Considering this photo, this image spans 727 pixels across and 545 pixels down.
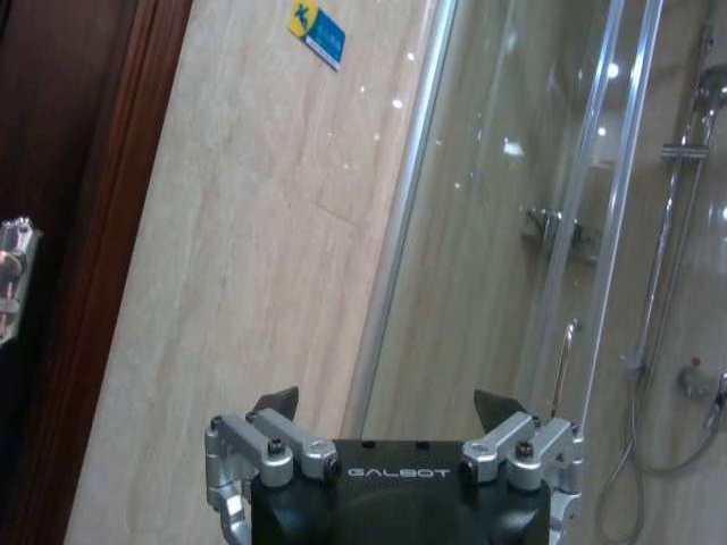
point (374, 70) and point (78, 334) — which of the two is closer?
point (78, 334)

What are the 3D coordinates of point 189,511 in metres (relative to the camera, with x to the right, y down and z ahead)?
(-0.303, 0.303, 0.630)

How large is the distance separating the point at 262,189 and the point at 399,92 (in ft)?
1.21

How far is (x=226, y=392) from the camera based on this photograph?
0.65m

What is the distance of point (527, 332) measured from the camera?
610 millimetres

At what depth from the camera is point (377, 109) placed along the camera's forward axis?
2.615 feet

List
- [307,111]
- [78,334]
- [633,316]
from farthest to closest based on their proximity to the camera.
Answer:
[633,316] → [307,111] → [78,334]

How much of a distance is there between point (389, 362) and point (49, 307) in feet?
1.88

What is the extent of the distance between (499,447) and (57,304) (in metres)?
0.59

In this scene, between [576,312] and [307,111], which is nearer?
[576,312]

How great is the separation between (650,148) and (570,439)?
1416 mm

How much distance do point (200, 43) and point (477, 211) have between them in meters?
0.52

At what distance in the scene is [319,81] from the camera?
2.294ft

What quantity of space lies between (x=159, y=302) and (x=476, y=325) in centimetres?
52.7

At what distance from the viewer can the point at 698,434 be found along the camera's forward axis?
1027 mm

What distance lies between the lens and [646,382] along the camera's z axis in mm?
1130

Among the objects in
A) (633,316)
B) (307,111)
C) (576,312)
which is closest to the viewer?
(576,312)

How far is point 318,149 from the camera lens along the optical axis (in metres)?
0.71

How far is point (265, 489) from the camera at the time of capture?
0.403 feet

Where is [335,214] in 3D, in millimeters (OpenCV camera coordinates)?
(-64, -92, 756)

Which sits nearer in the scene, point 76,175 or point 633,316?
point 76,175

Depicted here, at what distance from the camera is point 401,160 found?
2.813 ft

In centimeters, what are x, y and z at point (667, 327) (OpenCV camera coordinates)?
(91.2, 12.2, 112.3)
